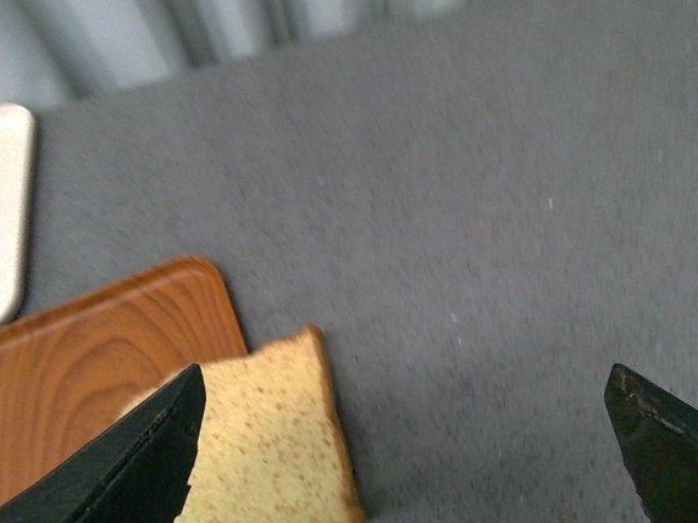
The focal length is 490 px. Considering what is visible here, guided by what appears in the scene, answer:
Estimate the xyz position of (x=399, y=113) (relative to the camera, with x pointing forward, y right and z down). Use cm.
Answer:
(44.0, 4.6, -13.3)

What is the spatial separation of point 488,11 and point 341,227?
313 mm

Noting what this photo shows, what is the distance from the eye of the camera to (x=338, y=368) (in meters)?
0.32

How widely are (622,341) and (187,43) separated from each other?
48.6 cm

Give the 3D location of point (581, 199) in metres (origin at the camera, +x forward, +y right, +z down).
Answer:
(0.367, 0.177, -0.047)

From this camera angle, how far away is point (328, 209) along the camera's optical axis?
0.39m

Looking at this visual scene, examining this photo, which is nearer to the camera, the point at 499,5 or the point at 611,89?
the point at 611,89

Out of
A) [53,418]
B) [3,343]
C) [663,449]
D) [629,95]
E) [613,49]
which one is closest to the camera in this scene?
[663,449]

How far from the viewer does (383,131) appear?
43.0cm

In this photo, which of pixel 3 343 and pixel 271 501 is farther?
pixel 3 343

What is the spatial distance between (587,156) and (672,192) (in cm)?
6.7

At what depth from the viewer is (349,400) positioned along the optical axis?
307mm

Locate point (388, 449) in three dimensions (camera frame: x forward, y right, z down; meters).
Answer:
(0.288, 0.024, 0.113)

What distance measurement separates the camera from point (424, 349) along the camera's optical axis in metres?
0.32

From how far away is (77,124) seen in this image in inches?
18.96

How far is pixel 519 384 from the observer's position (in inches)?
11.77

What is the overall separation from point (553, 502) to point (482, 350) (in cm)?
9.5

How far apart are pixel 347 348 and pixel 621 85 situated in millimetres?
341

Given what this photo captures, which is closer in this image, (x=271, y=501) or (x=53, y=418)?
(x=271, y=501)

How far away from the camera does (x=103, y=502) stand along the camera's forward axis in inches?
2.61

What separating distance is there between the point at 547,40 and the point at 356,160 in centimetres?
23.6

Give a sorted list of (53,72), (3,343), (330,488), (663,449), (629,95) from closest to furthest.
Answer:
(663,449) → (330,488) → (3,343) → (629,95) → (53,72)

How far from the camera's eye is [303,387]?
0.28m
